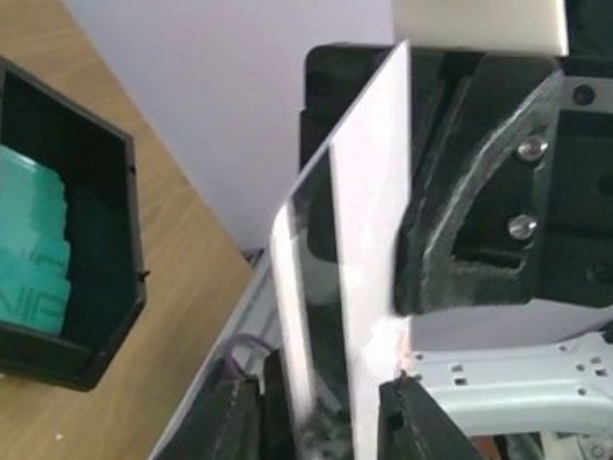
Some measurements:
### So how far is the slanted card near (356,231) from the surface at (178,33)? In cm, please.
62.9

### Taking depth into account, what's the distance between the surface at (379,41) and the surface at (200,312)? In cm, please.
31.8

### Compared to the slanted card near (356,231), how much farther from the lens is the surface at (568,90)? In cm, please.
8.5

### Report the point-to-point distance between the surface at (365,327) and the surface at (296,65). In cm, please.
58.9

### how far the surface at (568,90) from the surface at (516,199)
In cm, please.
3.8

